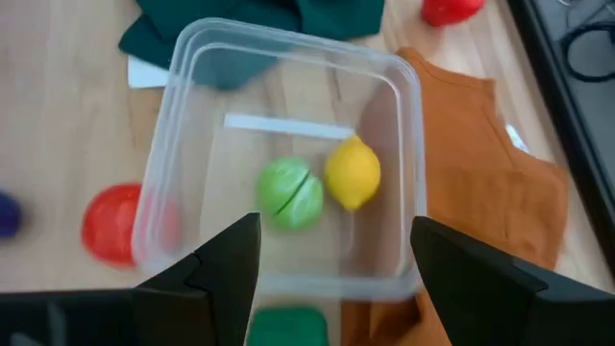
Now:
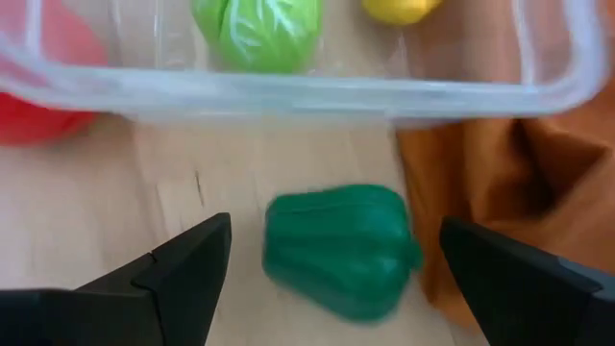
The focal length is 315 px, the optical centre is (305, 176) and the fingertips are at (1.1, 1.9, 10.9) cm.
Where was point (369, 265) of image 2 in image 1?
out of view
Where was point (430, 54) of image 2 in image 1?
[366, 234]
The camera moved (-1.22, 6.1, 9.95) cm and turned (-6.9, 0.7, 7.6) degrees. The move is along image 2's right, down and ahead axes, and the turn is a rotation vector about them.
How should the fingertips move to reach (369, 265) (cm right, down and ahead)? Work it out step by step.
Match in image 1: out of view, so can't triangulate
Estimated depth ~ 9.7 cm
Right of the camera = (x - centre x) * depth / focal length = (369 - 305) * 9.7 / 315 = 2.0 cm
Down from the camera = (y - centre y) * depth / focal length = (265 - 176) * 9.7 / 315 = 2.7 cm
Offset = (right, down, depth) - fingertips = (2.0, 2.7, 9.7) - (1.1, 1.9, 10.9) = (0.9, 0.8, -1.2) cm
Between the fingers? yes
